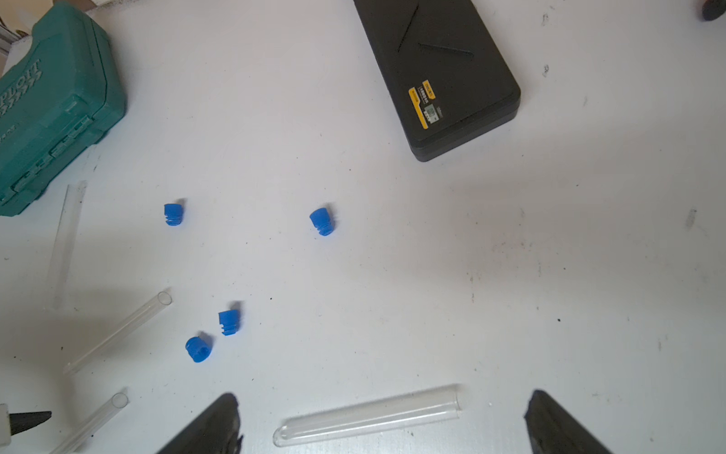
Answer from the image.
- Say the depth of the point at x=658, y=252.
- 19.6 centimetres
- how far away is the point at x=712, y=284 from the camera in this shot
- 18.2 centimetres
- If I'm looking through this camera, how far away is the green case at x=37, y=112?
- 40.3 centimetres
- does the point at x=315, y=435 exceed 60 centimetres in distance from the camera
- no
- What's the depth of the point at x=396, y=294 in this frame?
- 24.9 centimetres
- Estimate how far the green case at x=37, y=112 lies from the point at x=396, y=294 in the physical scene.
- 49.4 centimetres
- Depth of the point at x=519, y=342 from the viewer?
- 21.1 centimetres
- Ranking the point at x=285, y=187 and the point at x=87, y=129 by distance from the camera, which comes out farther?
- the point at x=87, y=129
